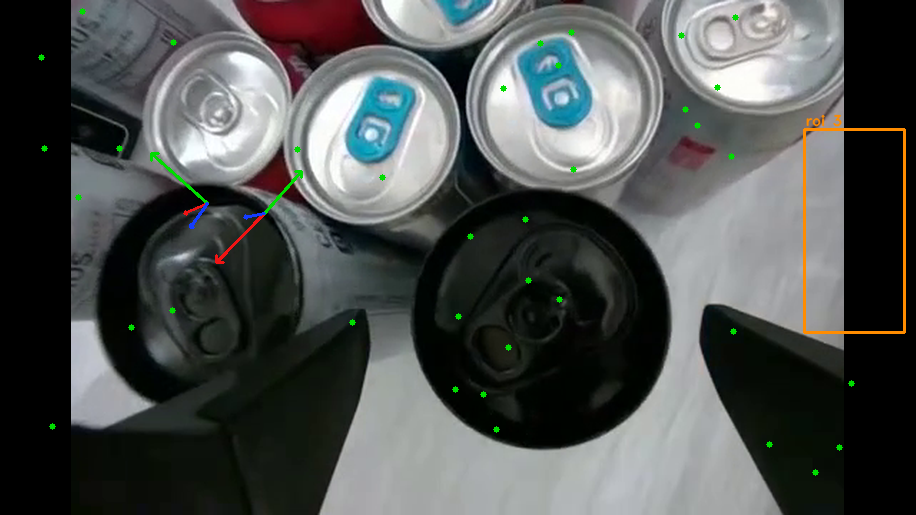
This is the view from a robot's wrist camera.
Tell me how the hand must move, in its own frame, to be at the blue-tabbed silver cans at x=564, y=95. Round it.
Right: 1 centimetre / up: 5 centimetres / forward: 4 centimetres.
